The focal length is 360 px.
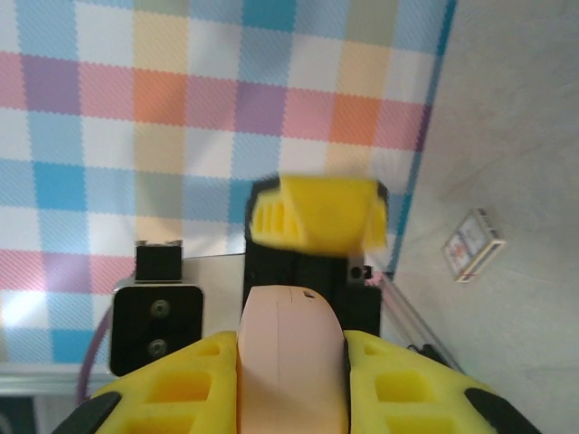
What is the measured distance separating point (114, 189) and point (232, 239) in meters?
0.24

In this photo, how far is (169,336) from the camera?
0.535ft

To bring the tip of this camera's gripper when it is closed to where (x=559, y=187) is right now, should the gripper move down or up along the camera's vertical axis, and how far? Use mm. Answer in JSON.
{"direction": "up", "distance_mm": 66}

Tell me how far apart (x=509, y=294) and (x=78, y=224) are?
70.7cm

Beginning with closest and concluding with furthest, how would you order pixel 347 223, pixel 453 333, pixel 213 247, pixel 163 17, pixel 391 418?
pixel 391 418 < pixel 347 223 < pixel 453 333 < pixel 163 17 < pixel 213 247

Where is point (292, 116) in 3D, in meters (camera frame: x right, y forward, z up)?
(0.013, 0.644, 0.185)

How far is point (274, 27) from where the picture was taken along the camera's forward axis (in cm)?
59.5

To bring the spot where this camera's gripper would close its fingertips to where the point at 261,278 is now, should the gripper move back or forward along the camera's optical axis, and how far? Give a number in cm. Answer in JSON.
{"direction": "forward", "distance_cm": 8.2}

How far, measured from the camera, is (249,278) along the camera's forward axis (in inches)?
6.88

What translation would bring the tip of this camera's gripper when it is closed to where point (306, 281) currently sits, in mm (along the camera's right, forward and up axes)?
(9, 81, 4)

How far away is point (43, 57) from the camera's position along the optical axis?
22.67 inches

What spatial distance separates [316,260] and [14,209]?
2.296 ft

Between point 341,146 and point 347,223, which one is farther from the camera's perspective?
point 341,146

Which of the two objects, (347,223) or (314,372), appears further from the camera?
(347,223)

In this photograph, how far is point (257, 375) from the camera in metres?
0.07

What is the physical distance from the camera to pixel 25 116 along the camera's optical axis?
1.971 feet

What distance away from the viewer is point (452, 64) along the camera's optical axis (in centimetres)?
55.9

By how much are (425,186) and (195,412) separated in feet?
2.03

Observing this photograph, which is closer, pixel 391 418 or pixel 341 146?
pixel 391 418

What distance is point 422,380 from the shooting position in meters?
0.07

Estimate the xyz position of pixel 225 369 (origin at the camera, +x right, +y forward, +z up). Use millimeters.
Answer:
(-12, 71, -30)

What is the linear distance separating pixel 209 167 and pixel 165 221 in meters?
0.14

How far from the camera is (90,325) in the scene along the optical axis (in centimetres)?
73.8

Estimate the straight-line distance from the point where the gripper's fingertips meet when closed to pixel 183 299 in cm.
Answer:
8.9

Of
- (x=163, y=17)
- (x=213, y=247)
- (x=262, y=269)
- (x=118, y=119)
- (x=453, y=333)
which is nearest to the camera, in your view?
(x=262, y=269)

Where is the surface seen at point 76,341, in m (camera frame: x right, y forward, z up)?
(-0.442, 0.746, -0.261)

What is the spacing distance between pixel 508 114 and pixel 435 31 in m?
0.28
